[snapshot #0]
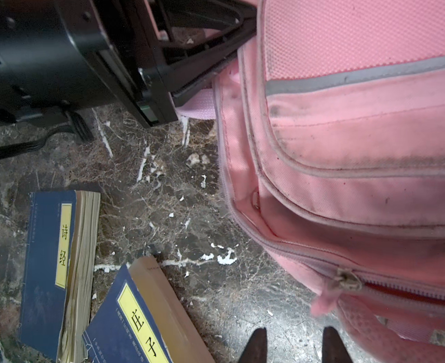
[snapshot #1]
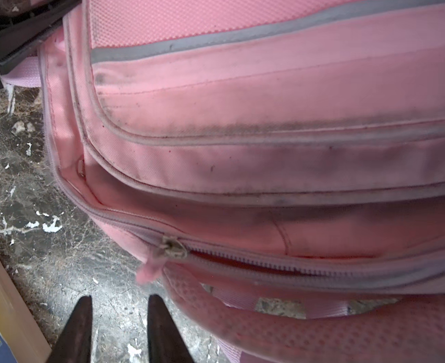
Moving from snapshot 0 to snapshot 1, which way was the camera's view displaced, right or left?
right
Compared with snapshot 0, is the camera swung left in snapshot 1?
no
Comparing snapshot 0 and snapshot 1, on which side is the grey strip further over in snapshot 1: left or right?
left
